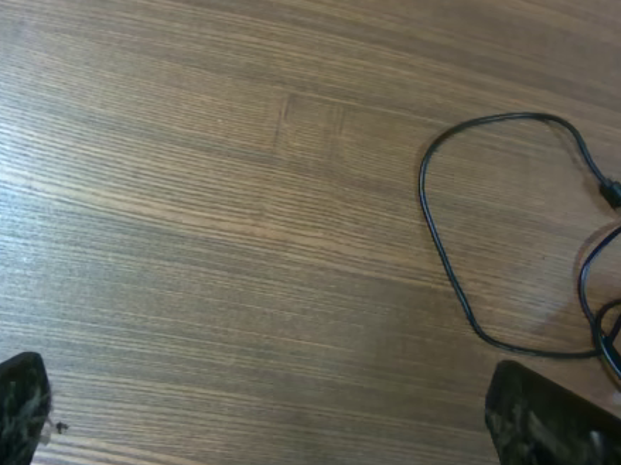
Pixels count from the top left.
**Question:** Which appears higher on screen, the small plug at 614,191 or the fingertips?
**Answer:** The small plug at 614,191 is higher in the photo.

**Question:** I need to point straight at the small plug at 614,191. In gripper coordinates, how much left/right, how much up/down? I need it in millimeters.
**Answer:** Move the gripper 231 millimeters to the right and 46 millimeters down.

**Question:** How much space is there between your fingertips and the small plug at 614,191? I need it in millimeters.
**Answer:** The gap is 319 millimeters.

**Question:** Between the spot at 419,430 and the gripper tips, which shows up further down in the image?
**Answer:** In the image, the spot at 419,430 appears further down.

